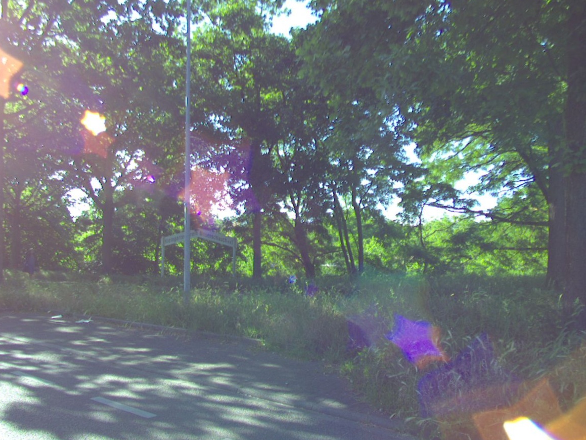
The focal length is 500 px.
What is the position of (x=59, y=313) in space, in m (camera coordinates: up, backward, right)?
(-2.20, -11.65, -5.64)

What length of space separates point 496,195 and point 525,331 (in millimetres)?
20278

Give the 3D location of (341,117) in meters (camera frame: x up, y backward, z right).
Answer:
(1.06, -5.50, 0.50)

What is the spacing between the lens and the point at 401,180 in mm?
23182

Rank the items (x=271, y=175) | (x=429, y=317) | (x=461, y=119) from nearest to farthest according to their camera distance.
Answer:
(x=429, y=317)
(x=461, y=119)
(x=271, y=175)

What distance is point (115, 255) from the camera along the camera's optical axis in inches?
1048

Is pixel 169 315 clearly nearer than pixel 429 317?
No

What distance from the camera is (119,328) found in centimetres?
994

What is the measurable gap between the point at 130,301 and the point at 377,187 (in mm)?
13785

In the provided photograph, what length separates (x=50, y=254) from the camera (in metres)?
34.2

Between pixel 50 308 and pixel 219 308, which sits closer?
pixel 219 308

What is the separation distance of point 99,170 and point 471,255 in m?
18.6

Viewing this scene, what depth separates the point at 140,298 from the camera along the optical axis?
12.5m

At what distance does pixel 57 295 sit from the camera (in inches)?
494

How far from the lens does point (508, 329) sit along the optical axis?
19.3 feet

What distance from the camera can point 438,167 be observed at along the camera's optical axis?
85.3 ft

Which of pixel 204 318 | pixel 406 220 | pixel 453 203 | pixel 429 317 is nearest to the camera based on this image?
pixel 429 317

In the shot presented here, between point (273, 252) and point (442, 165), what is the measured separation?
9632mm

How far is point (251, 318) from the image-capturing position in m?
8.49

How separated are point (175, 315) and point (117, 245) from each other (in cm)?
1676

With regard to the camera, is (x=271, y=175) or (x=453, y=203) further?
(x=453, y=203)

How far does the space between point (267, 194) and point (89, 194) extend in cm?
1841

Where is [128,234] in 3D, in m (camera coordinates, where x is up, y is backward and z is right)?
(-0.83, -28.36, -9.50)
